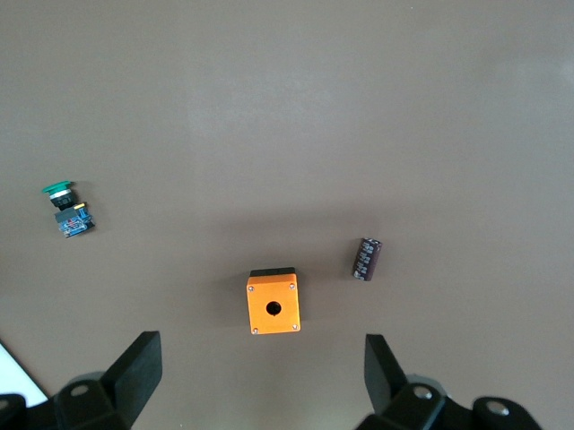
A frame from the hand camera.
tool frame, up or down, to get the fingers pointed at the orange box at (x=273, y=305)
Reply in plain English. For pointing at the orange box at (x=273, y=305), the required vertical shift in the gripper frame is down.
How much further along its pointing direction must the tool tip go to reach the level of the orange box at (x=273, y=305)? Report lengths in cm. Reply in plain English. Moving straight along its axis, the tool tip reaches the level of the orange box at (x=273, y=305) after 34.1 centimeters.
